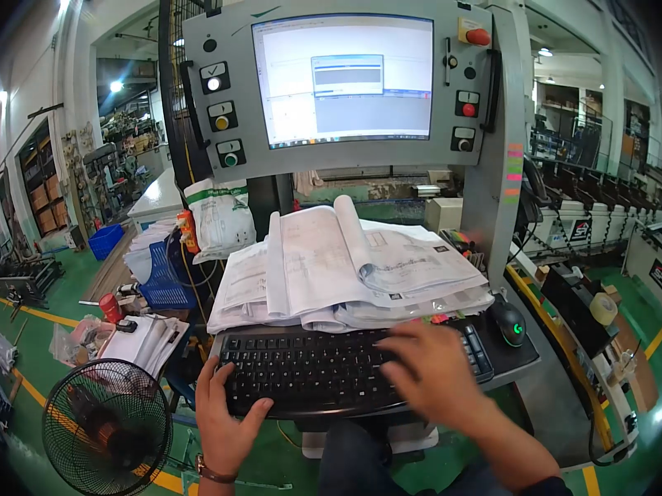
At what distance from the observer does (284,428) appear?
3.705 ft

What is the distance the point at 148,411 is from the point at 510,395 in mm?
1713

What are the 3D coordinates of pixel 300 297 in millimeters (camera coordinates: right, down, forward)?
(-47, 76, 388)

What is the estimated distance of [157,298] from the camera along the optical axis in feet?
3.027

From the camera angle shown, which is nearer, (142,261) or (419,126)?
(419,126)

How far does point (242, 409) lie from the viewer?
29.3 centimetres

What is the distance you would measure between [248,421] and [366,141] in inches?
21.24

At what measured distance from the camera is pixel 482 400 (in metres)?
0.220

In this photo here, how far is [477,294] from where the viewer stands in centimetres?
41.5

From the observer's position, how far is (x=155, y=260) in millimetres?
818

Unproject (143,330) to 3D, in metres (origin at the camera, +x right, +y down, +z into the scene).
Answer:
(-0.695, 0.303, 0.715)

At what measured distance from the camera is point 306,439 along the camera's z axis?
969 mm

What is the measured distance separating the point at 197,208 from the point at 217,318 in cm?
39.9

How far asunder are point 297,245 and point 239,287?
147 mm

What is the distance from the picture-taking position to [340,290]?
39.2cm

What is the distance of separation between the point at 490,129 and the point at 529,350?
18.27 inches

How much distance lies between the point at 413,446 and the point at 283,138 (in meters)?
1.380

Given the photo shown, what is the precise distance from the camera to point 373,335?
1.279ft

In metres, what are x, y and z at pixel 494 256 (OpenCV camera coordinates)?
(0.379, 0.019, 0.504)
